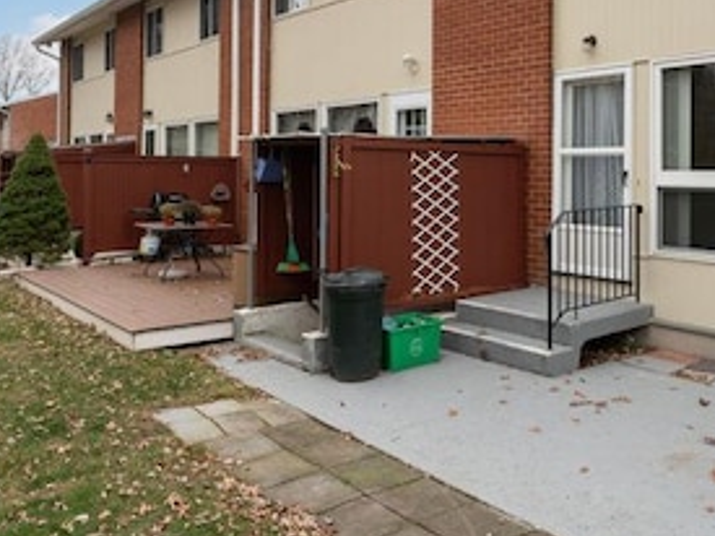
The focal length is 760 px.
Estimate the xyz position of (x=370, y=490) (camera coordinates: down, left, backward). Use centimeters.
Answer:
(120, -9, -438)

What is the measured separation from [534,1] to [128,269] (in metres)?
7.76

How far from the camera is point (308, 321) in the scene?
8.17m

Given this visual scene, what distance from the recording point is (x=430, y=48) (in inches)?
362

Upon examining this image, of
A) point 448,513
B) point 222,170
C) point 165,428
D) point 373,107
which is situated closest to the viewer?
point 448,513

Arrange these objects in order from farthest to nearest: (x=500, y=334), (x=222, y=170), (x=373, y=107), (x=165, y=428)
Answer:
(x=222, y=170), (x=373, y=107), (x=500, y=334), (x=165, y=428)

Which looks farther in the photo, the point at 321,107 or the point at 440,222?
the point at 321,107

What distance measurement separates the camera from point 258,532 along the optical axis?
3961mm

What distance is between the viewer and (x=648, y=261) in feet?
22.7

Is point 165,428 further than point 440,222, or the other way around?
point 440,222

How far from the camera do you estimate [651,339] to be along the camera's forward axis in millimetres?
6960

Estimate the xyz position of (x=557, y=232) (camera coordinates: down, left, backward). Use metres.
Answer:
(-0.38, -2.12, -7.79)

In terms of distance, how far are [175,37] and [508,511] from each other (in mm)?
14198

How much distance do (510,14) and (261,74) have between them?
5.79 metres

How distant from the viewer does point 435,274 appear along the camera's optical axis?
24.7 ft

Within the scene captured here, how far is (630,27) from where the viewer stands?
6826mm

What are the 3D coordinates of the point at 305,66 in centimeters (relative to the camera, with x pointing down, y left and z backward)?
(-320, 79, -1172)

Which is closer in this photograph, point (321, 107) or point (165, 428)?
point (165, 428)

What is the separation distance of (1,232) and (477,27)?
8.54 m

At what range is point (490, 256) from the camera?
7917 mm

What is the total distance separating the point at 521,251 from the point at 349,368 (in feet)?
9.03

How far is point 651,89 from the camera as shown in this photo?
668 centimetres

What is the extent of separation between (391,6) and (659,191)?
4.76m
